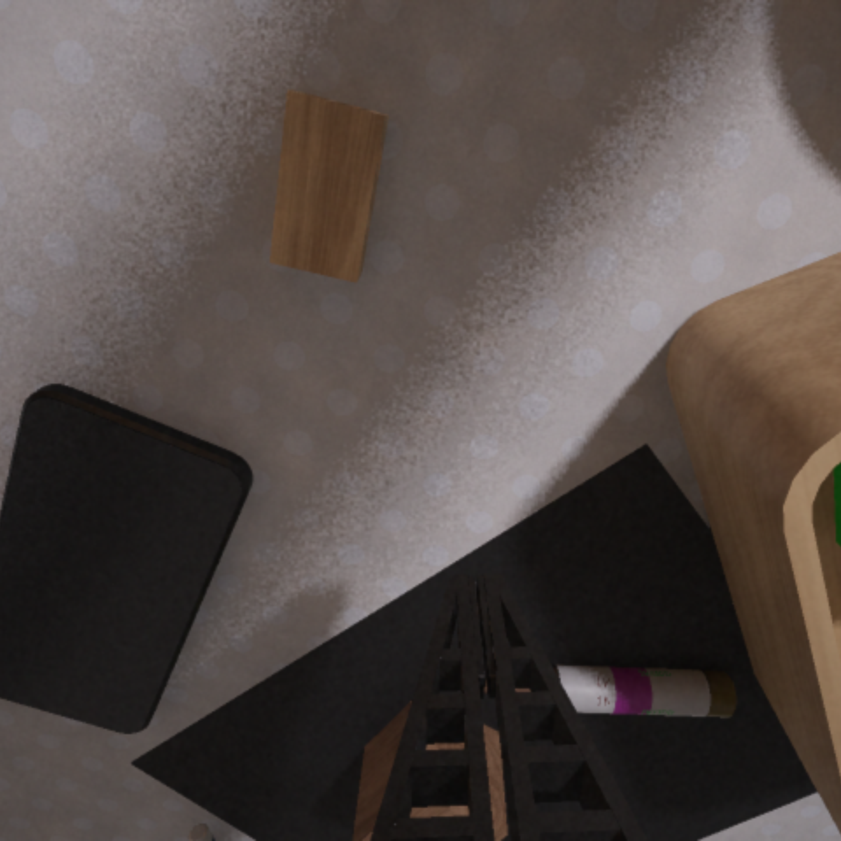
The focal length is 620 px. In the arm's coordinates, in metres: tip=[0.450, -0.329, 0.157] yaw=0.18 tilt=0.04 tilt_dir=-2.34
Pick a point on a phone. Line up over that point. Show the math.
Phone: pixel (100, 558)
Where the gripper would land: (467, 433)
Error right in the picture ~ -0.129 m
Error up in the picture ~ -0.046 m
Picture right, in the arm's axes = (cos(yaw), sin(yaw)) = (cos(0.18), sin(0.18)) = (0.984, 0.179)
Picture up, in the arm's axes = (-sin(yaw), cos(yaw)) = (-0.179, 0.984)
Move = error right * picture right + error up * picture up = -0.129 * (0.984, 0.179) + (-0.046) * (-0.179, 0.984) = (-0.119, -0.068) m
Goal = tip + move = (0.450, -0.329) + (-0.119, -0.068) = (0.331, -0.397) m
Length of the move = sqrt((-0.119)**2 + (-0.068)**2) = 0.137 m
Lined up before the move (within 0.02 m)? 0.137 >= 0.02, so no
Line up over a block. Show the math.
Block: pixel (326, 184)
Where the gripper would land: (467, 433)
Error right in the picture ~ -0.037 m
Error up in the picture ~ 0.080 m
Picture right, in the arm's axes = (cos(yaw), sin(yaw)) = (cos(0.18), sin(0.18)) = (0.984, 0.179)
Picture up, in the arm's axes = (-sin(yaw), cos(yaw)) = (-0.179, 0.984)
Move = error right * picture right + error up * picture up = -0.037 * (0.984, 0.179) + 0.080 * (-0.179, 0.984) = (-0.051, 0.072) m
Goal = tip + move = (0.450, -0.329) + (-0.051, 0.072) = (0.399, -0.257) m
Length of the move = sqrt((-0.051)**2 + 0.072**2) = 0.088 m
Lined up before the move (within 0.02 m)? 0.088 >= 0.02, so no
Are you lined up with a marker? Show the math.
Marker: pixel (647, 691)
Where the gripper would land: (467, 433)
Error right in the picture ~ 0.073 m
Error up in the picture ~ -0.106 m
Picture right, in the arm's axes = (cos(yaw), sin(yaw)) = (cos(0.18), sin(0.18)) = (0.984, 0.179)
Picture up, in the arm's axes = (-sin(yaw), cos(yaw)) = (-0.179, 0.984)
Move = error right * picture right + error up * picture up = 0.073 * (0.984, 0.179) + (-0.106) * (-0.179, 0.984) = (0.091, -0.091) m
Goal = tip + move = (0.450, -0.329) + (0.091, -0.091) = (0.541, -0.420) m
Length of the move = sqrt(0.091**2 + (-0.091)**2) = 0.129 m
Lined up (within 0.02 m)? 0.129 >= 0.02, so no
